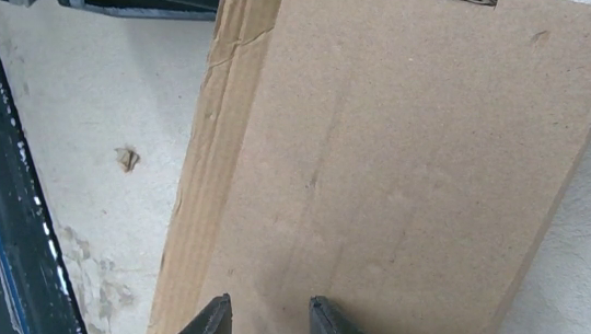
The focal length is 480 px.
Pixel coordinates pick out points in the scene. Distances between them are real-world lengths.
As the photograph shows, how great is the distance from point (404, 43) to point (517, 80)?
0.096 ft

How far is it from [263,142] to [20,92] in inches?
9.63

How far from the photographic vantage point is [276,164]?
0.492ft

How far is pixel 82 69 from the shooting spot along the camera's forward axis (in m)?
0.28

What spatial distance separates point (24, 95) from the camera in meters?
0.32

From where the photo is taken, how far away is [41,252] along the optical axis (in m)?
0.31

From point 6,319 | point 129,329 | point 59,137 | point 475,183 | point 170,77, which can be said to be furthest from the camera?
point 6,319

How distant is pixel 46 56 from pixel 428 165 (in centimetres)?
26.8

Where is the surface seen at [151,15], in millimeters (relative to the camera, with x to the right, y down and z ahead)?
(-55, -57, 184)

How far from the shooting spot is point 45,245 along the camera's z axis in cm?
30.7

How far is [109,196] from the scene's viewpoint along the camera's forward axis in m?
0.27

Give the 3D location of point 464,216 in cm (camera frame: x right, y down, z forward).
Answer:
(4.2, 1.2, 12.0)

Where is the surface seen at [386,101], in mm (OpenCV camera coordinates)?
(24, -17, 130)

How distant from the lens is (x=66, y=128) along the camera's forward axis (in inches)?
11.51

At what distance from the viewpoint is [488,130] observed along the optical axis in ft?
0.38

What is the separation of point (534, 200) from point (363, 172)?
0.142 feet

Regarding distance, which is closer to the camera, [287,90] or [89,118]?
[287,90]

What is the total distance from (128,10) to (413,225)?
131 mm

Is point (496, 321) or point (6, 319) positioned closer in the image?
point (496, 321)

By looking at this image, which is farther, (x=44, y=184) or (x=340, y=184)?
(x=44, y=184)

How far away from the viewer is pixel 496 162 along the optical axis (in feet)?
0.38

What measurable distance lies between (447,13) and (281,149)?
0.06 metres

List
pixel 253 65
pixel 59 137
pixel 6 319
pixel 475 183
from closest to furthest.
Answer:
pixel 475 183 < pixel 253 65 < pixel 59 137 < pixel 6 319
